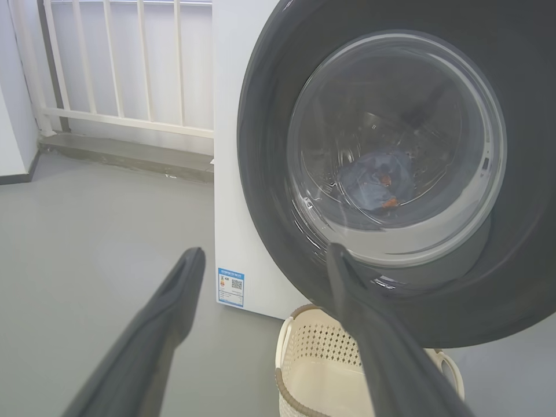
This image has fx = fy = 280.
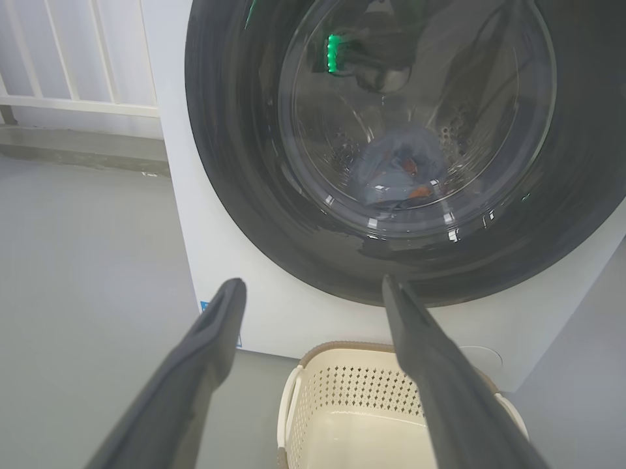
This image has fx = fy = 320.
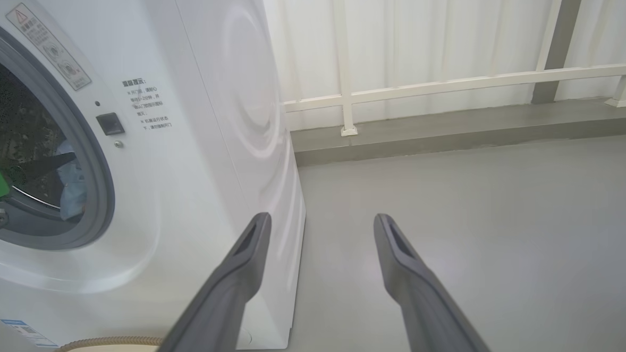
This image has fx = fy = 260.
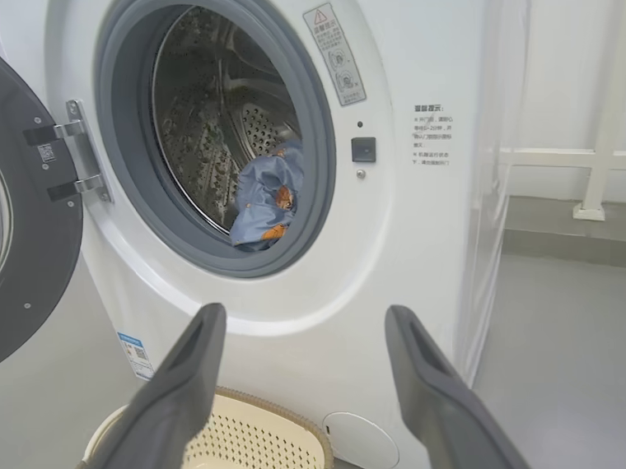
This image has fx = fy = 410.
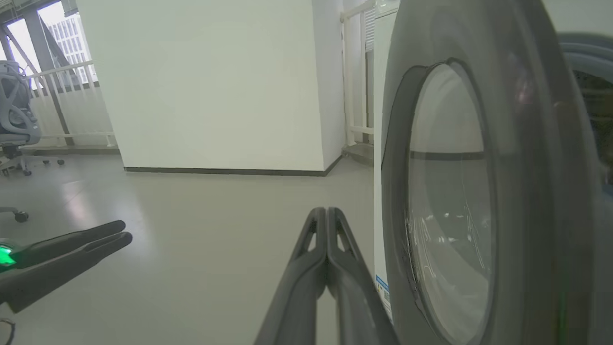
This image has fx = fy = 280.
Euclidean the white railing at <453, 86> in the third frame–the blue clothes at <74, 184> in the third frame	1.25 m
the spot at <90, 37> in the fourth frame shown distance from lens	0.48 m
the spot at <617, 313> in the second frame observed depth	0.77 m
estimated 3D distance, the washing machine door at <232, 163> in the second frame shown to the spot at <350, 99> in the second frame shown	0.16 m
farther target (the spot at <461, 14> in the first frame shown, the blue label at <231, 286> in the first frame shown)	the blue label at <231, 286> in the first frame shown
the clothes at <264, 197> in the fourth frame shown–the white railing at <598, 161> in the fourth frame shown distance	0.94 m
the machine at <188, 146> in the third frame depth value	0.26 m
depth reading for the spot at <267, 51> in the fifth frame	1.67 m
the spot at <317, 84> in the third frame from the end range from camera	1.17 m
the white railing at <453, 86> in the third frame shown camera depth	1.10 m
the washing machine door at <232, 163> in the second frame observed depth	0.39 m
